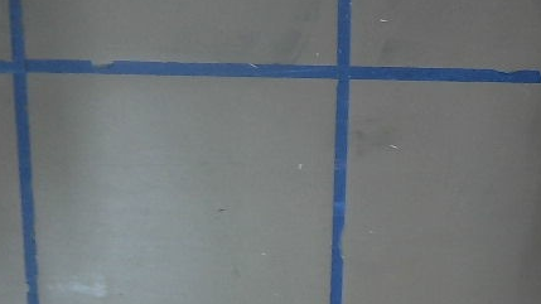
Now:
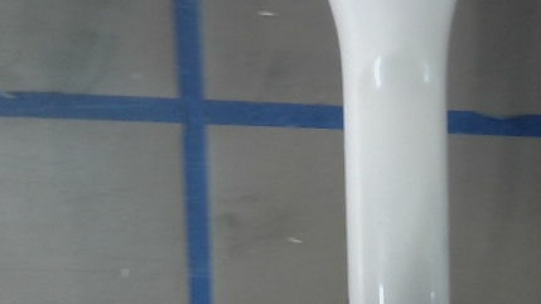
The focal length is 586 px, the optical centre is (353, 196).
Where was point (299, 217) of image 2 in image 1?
[398, 132]
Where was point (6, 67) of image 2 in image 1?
[255, 51]
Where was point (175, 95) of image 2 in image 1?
[335, 64]
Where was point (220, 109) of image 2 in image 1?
[357, 70]
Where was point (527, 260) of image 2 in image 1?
[532, 160]
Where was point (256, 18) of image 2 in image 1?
[376, 23]
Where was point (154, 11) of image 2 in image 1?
[327, 22]
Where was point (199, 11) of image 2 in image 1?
[349, 21]
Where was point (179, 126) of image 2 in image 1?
[336, 81]
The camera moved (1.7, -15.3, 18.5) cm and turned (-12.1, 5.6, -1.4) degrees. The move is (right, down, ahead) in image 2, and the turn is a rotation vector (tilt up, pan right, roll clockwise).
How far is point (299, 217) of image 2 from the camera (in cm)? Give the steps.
Match in image 1: (398, 132)
Lens distortion: small
With the camera's turn undone = (398, 132) rotated by (12.1, -5.6, 1.4) degrees = (344, 3)
Disparity in y = 3 − 217 = -214 px
Pixels from centre = 3 − 196 = -193 px
Depth = (focal length × move down − pixels from centre × move ahead) / disparity = (586 × (-15.3) − (-193) × 18.5) / (-214) = (-8965.8 − (-3570.5)) / (-214) = -5395.3 / (-214) = 25.2 cm
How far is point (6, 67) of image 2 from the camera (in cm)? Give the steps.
Match in image 1: (255, 51)
Lens distortion: small
With the camera's turn undone = (255, 51) rotated by (12.1, -5.6, 1.4) degrees = (190, -98)
Disparity in x = 190 − 6 = 184 px
Pixels from centre = 190 − 353 = -163 px
Depth = (focal length × move right − pixels from centre × move ahead) / disparity = (586 × 1.7 − (-163) × 18.5) / 184 = (996.2 − (-3015.5)) / 184 = 4011.7 / 184 = 21.8 cm
